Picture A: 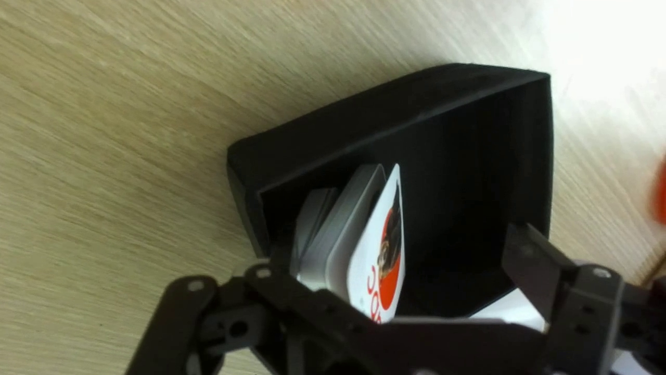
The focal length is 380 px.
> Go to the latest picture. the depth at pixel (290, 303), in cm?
9.5 centimetres
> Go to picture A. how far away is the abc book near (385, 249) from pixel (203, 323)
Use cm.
11.8 centimetres
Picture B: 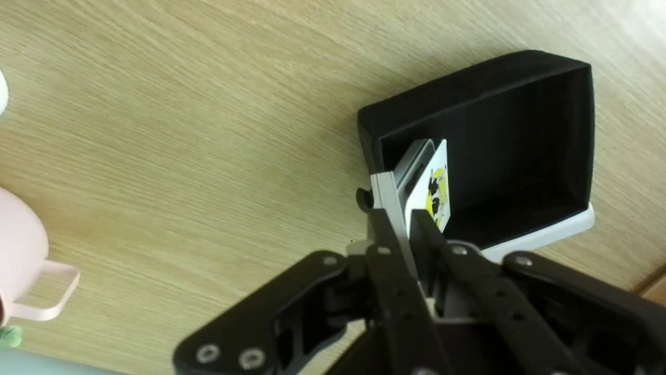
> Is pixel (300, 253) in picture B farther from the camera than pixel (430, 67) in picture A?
yes
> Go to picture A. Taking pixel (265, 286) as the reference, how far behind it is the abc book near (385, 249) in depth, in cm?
8.9 centimetres
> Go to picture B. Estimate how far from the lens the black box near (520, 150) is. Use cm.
36.9 centimetres
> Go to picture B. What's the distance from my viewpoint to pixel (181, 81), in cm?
30.3 centimetres
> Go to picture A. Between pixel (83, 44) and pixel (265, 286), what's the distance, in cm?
14.4 centimetres
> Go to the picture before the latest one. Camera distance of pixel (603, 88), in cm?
31.0 centimetres
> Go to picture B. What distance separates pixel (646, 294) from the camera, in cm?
49.3 centimetres
